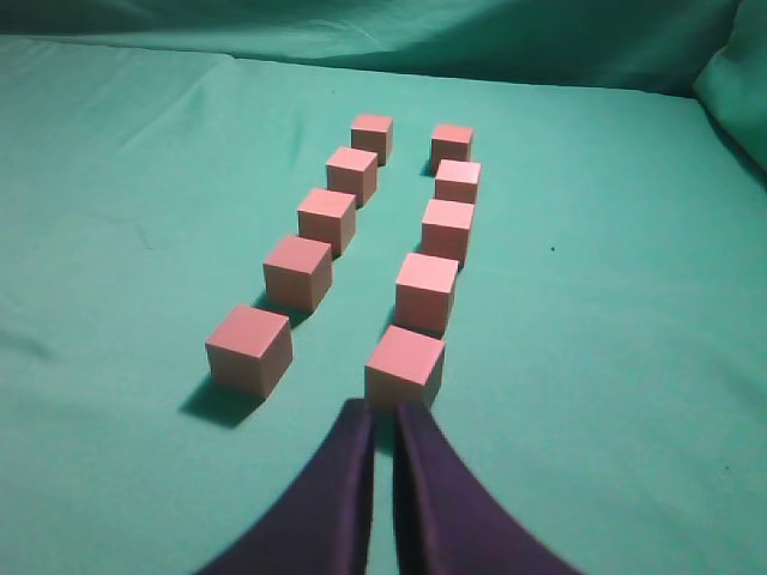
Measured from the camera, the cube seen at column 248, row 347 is 27.3 cm away.
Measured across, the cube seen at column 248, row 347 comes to 4.4 cm.
